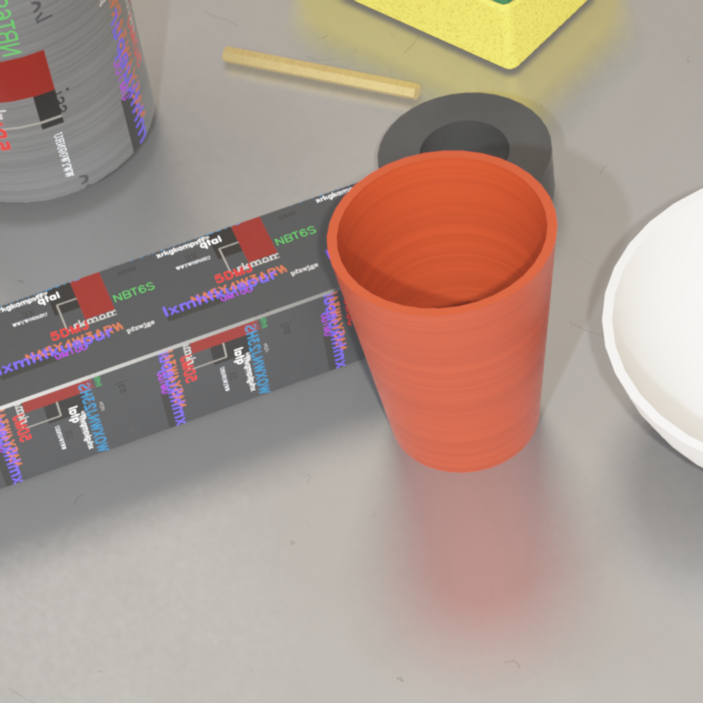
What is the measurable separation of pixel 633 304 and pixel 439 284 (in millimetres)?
63

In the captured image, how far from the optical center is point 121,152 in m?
0.897

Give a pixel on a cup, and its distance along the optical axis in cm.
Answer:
(446,257), 79.1 cm

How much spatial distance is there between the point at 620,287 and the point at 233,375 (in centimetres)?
13.2

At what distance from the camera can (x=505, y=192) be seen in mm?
765

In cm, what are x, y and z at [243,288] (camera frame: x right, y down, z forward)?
(-3.6, -2.1, 80.6)

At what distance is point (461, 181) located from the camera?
0.770 m

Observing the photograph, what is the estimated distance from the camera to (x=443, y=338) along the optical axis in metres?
0.730

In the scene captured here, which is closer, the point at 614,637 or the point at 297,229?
the point at 614,637

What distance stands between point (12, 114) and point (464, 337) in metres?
0.216

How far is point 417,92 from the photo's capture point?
2.990ft

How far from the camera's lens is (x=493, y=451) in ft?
2.574

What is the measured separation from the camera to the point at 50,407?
791 mm

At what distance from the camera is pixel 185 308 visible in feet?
2.634

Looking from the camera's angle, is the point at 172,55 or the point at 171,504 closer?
the point at 171,504

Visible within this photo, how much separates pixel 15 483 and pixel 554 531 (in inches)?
7.09

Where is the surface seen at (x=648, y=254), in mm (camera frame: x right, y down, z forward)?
(96, -31, 793)

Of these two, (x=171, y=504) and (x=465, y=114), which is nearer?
(x=171, y=504)
